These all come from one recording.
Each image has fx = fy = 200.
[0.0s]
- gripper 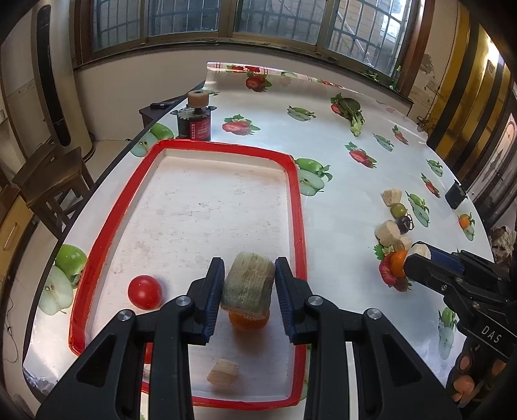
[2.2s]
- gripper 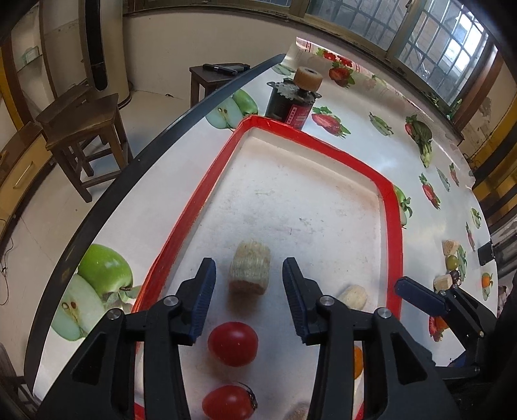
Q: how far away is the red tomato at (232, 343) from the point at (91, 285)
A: 11.1 centimeters
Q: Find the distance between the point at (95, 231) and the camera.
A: 12.7 centimeters
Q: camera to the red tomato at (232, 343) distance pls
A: 10.0 centimeters
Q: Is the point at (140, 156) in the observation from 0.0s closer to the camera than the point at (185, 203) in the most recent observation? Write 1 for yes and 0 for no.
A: 0
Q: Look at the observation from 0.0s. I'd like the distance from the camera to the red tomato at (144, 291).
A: 14.1 centimeters
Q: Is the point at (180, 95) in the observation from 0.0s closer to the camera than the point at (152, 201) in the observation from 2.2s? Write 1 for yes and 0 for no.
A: 0
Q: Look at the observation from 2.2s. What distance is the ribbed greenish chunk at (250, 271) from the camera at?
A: 12.8 centimeters
